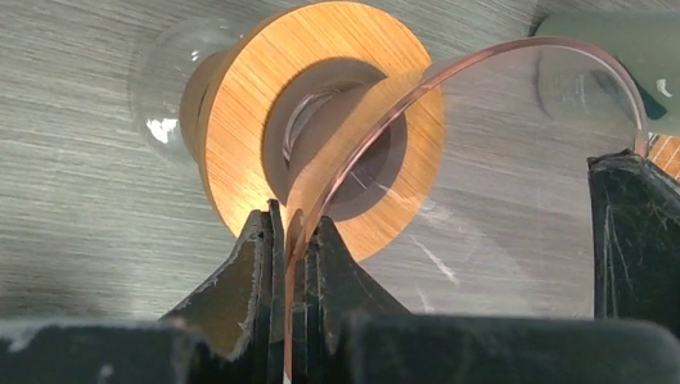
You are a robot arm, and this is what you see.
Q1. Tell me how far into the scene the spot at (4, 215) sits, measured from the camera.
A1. Its depth is about 28.2 centimeters.

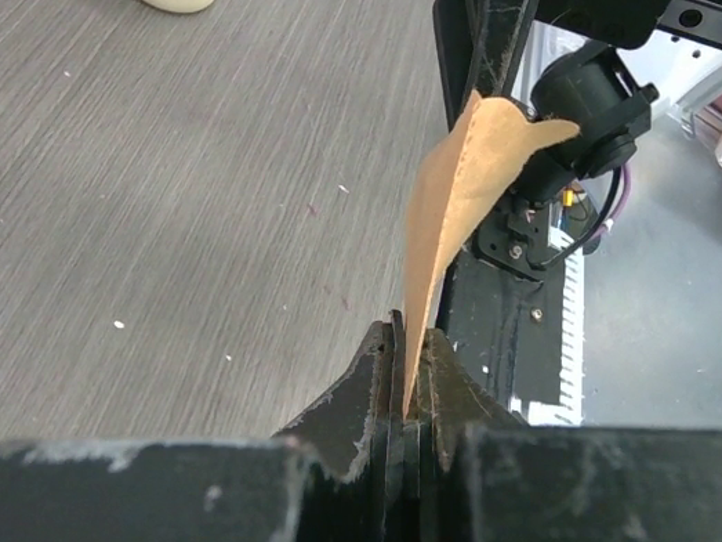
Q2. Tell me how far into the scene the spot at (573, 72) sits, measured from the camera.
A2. Its depth is about 41.6 centimeters.

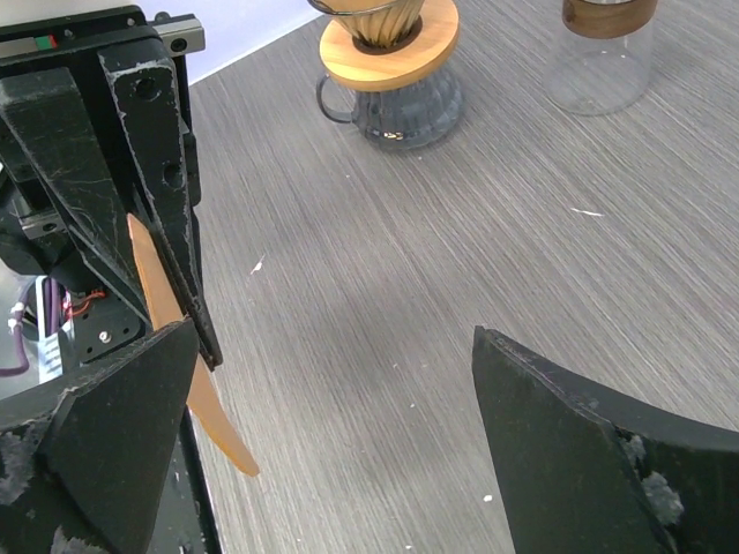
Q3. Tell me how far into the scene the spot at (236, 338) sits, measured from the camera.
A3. Its depth is about 44.0 centimeters.

